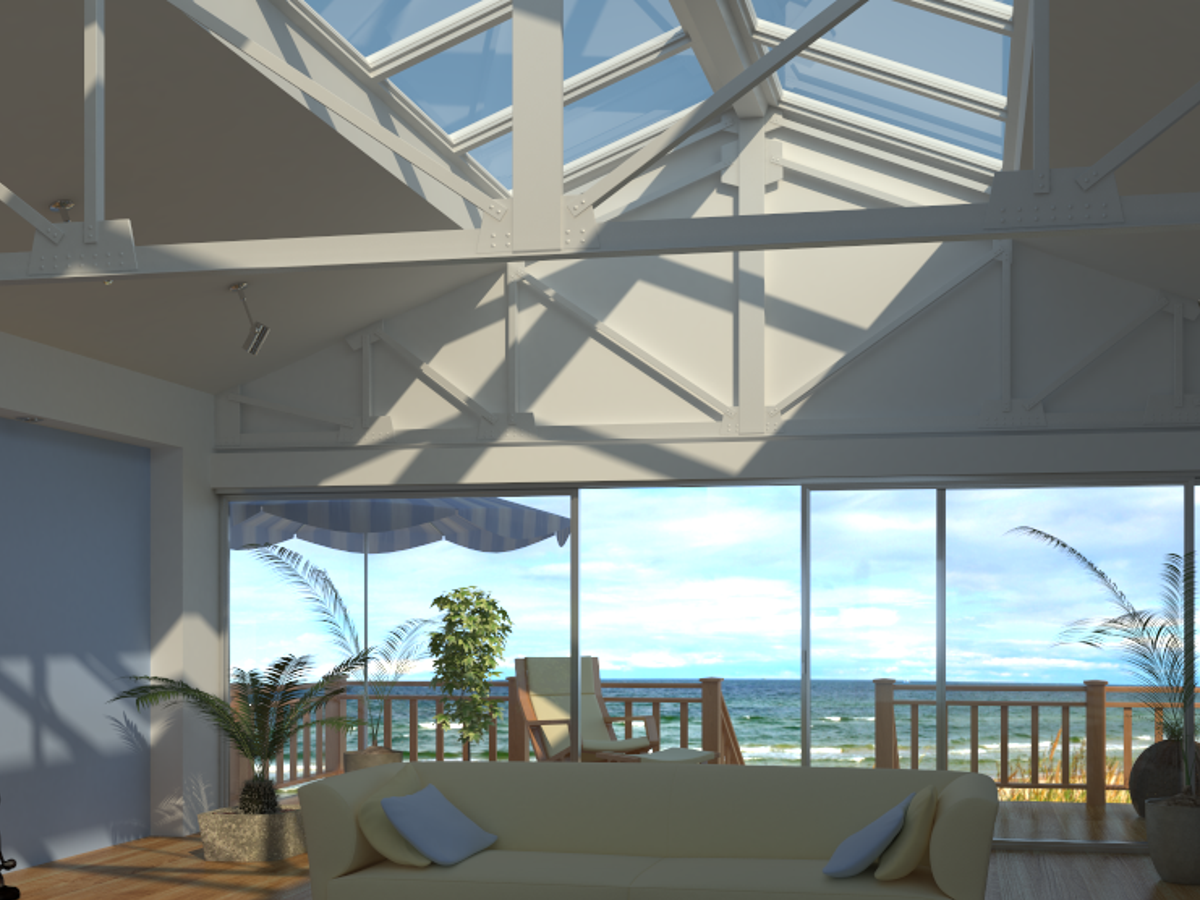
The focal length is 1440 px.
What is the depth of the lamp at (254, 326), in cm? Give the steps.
Endpoints: (238, 282), (256, 355)
Real size ≈ 37.2 cm
Apparent size = √((256 − 238)² + (355 − 282)²) = 75 px
Depth = focal length × real size ÷ apparent size = 1440 × 37.2 ÷ 75 = 714.2 cm
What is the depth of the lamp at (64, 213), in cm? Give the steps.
Endpoints: (49, 202), (111, 284)
Real size ≈ 41.0 cm
Apparent size = √((111 − 49)² + (284 − 202)²) = 103 px
Depth = focal length × real size ÷ apparent size = 1440 × 41.0 ÷ 103 = 573.2 cm
